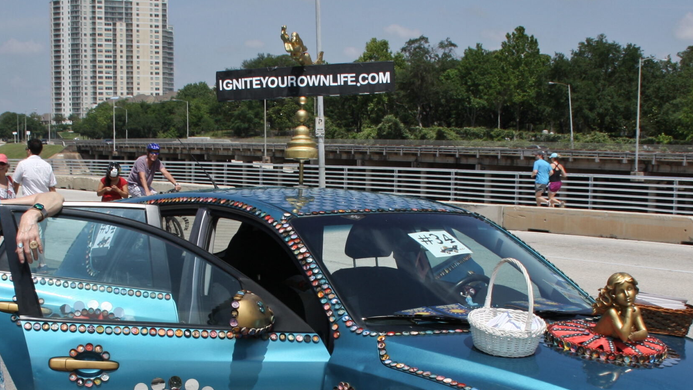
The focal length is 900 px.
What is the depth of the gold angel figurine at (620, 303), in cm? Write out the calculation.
Edges: (622, 272), (622, 341)
Real size ≈ 26.8 cm
Apparent size = 341 − 272 = 69 px
Depth = focal length × real size ÷ apparent size = 900 × 26.8 ÷ 69 = 349.6 cm
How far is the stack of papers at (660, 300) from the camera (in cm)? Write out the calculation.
Edges: (635, 296), (685, 305)
Real size ≈ 23.3 cm
Apparent size = √((685 − 635)² + (305 − 296)²) = 51 px
Depth = focal length × real size ÷ apparent size = 900 × 23.3 ÷ 51 = 411.2 cm
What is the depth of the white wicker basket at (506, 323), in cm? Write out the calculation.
Edges: (508, 257), (508, 357)
Real size ≈ 36.8 cm
Apparent size = 357 − 257 = 100 px
Depth = focal length × real size ÷ apparent size = 900 × 36.8 ÷ 100 = 331.2 cm
